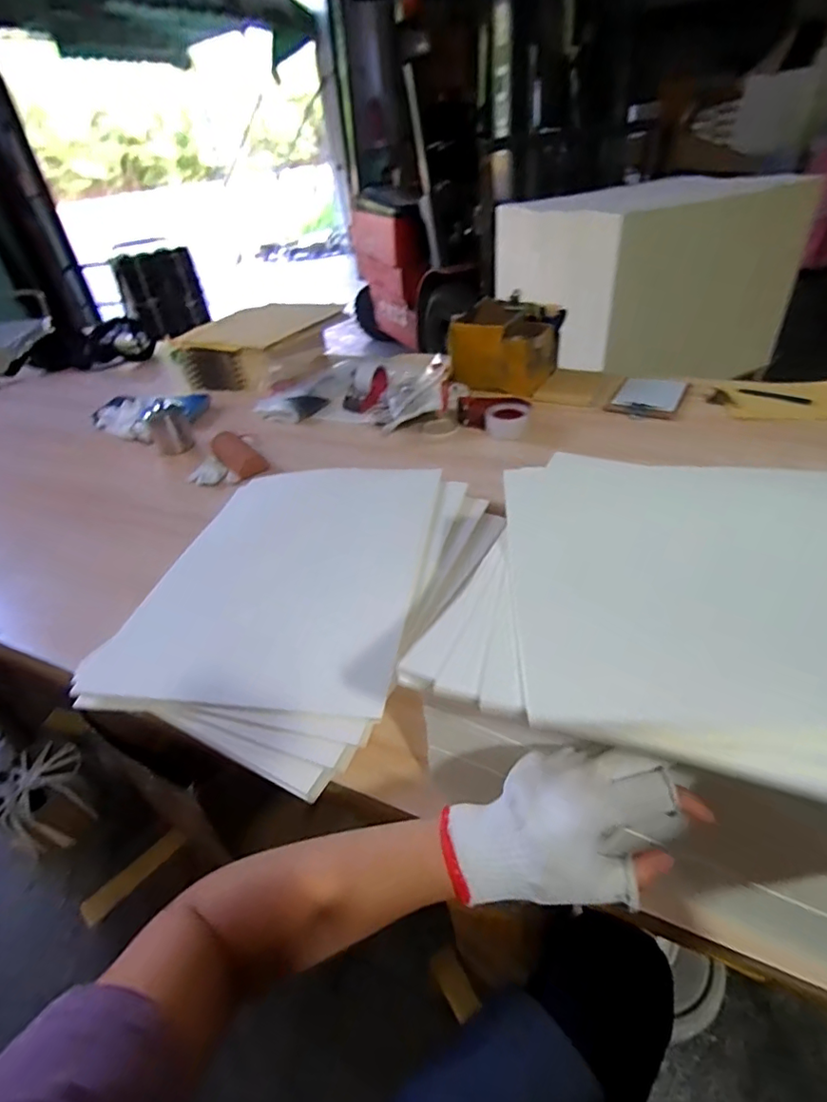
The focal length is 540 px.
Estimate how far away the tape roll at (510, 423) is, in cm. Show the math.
Edge pixels: (484, 420), (528, 420)
Actual size ≈ 9.4 cm
Size in pixels = 528 − 484 = 44 px
Depth = focal length × actual size ÷ size in pixels = 540 × 9.4 ÷ 44 = 115.4 cm
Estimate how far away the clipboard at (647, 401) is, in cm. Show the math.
Edge pixels: (605, 408), (690, 384)
Actual size ≈ 19.4 cm
Size in pixels = √((690 − 605)² + (408 − 384)²) = 88 px
Depth = focal length × actual size ÷ size in pixels = 540 × 19.4 ÷ 88 = 119.0 cm
